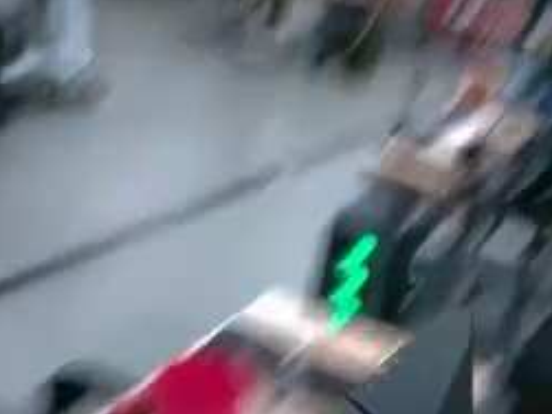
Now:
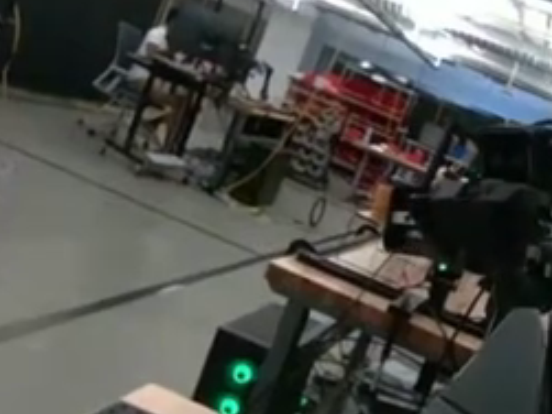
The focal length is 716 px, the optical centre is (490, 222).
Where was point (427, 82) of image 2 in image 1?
out of view
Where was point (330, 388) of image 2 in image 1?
[436, 269]
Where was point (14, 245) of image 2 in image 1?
[139, 148]
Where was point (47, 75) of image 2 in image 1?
out of view
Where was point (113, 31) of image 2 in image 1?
out of view
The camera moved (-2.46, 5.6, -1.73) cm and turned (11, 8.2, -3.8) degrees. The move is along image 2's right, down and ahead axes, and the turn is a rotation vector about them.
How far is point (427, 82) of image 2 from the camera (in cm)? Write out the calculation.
In image 1: out of view, so can't triangulate
Estimated depth ≈ 596.1 cm
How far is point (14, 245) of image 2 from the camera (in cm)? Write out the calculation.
In image 1: (139, 148)
Lens distortion: too large to triangulate
Estimated depth ≈ 356.5 cm
